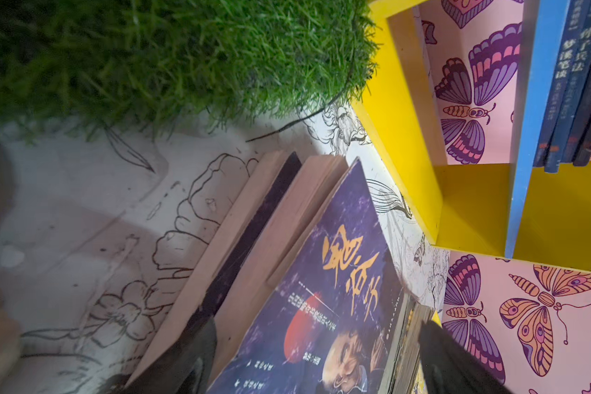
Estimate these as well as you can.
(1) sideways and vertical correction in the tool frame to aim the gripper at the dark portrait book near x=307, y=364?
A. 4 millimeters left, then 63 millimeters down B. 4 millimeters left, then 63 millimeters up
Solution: A
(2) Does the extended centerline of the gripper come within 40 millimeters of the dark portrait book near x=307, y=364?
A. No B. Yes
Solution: A
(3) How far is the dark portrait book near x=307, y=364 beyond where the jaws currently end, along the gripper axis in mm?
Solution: 26 millimeters
